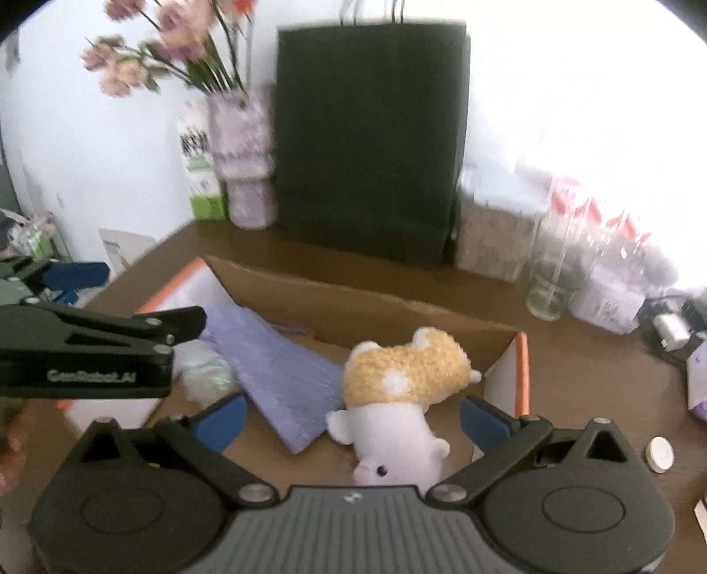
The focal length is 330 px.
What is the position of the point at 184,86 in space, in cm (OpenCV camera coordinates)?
(-35.8, -49.1, 49.6)

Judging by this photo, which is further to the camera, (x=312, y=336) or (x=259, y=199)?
(x=259, y=199)

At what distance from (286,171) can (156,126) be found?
1.561ft

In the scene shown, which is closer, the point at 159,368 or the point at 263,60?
the point at 159,368

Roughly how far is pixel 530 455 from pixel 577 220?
42.2 cm

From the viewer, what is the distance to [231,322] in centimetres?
28.0

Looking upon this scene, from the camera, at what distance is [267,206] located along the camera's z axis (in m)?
0.517

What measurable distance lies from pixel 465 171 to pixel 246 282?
32.2 centimetres

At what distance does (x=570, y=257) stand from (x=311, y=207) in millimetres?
373

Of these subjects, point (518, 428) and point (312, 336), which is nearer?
point (518, 428)

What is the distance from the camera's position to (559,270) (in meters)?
0.362

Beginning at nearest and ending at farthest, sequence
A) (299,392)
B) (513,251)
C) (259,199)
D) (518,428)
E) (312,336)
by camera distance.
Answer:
1. (518,428)
2. (299,392)
3. (312,336)
4. (513,251)
5. (259,199)

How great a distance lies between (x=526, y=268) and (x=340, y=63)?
373 millimetres

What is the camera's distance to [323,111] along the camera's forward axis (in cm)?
36.0

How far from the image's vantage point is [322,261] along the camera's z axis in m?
0.462

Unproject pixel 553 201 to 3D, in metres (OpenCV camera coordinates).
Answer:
(0.264, -0.156, 0.359)

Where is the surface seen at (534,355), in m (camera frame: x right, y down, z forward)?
(0.202, 0.041, 0.326)

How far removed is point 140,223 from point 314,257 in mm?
747

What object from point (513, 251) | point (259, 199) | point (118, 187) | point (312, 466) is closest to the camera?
point (312, 466)

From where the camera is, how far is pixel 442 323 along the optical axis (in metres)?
0.275

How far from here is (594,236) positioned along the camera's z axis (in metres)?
0.358

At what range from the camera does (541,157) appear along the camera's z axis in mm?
371

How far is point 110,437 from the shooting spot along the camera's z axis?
0.065 meters
